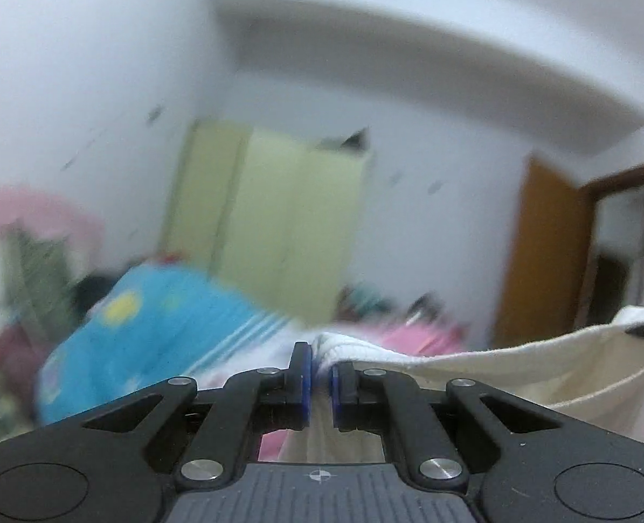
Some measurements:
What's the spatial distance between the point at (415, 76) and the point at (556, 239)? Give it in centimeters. around 140.4 centimeters
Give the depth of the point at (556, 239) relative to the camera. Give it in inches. around 88.3 inches
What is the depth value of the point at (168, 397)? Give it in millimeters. around 80 millimeters
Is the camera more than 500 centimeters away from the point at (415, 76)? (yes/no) no
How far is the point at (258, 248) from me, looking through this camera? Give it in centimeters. around 207.2 centimeters
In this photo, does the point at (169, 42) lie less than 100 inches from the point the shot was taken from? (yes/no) yes
